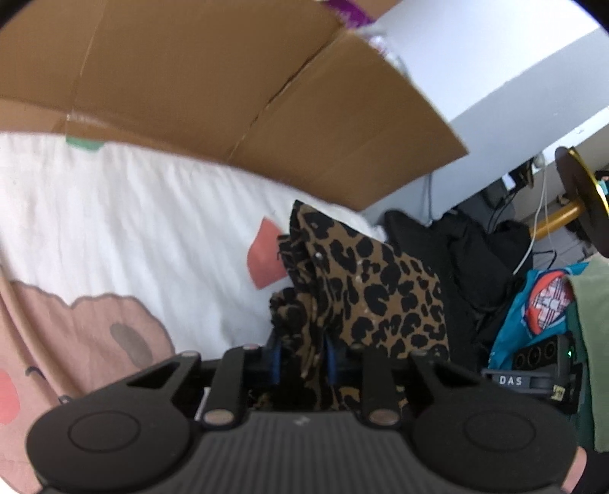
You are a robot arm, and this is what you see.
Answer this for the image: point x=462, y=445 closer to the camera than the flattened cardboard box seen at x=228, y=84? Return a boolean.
True
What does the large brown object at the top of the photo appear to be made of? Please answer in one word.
Cardboard
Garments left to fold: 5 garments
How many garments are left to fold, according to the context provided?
5 garments
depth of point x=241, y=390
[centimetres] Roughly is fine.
7
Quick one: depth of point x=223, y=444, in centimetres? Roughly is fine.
5
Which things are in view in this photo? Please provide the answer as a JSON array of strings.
["cardboard box", "leopard-print fabric", "white cloth with a printed cartoon design", "black gripper", "black fabric", "blue bag", "green cloth", "black device with a green light"]
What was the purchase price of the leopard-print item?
The photo cannot show that.
